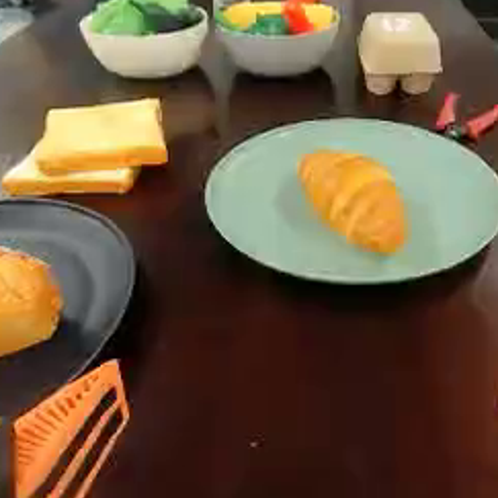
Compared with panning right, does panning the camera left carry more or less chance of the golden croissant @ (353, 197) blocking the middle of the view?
less
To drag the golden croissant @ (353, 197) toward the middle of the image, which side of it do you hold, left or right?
left
